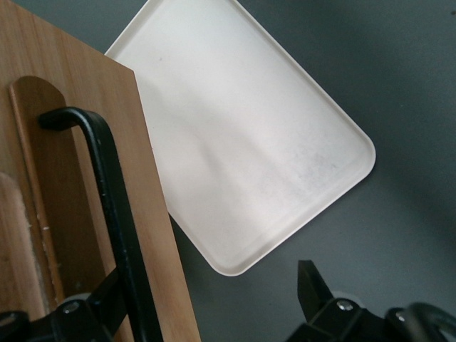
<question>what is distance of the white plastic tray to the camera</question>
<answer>about 14.9 inches</answer>
